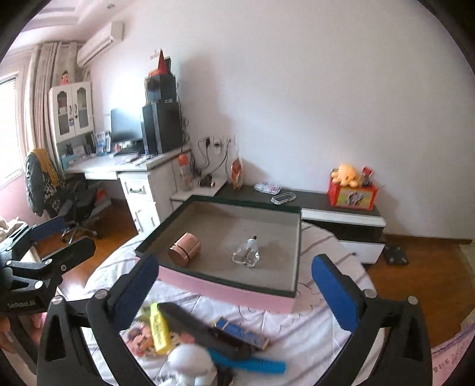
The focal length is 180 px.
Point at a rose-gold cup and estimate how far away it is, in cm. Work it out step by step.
Position in the image: (184, 248)
Endpoints: (176, 241), (194, 259)
Apparent size = √((194 - 176)² + (259 - 241)²) = 25 px
Actual size ≈ 4.6 cm
Depth = focal length · actual size / apparent size = 180 · 4.6 / 25 = 33.1 cm
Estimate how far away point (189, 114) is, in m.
1.273
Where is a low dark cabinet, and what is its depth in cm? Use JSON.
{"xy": [327, 205], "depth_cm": 108.6}
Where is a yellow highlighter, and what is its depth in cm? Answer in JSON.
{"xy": [159, 328], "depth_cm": 18.4}
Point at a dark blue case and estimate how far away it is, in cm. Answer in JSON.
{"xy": [240, 332], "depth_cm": 19.8}
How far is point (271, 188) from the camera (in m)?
1.295
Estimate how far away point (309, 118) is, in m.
1.052
